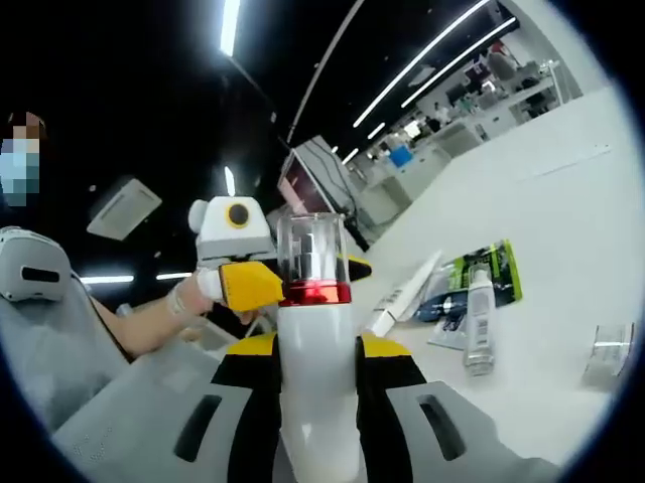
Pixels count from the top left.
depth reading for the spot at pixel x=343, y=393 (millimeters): 82
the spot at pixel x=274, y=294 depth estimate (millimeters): 100
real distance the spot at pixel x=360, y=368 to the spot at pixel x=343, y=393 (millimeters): 16
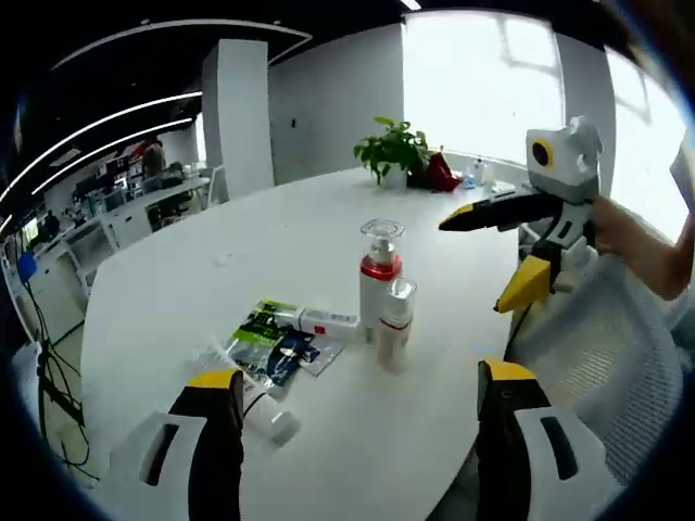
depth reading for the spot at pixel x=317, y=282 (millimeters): 426
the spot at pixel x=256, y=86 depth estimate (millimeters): 2147
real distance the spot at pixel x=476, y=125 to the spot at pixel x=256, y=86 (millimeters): 2670
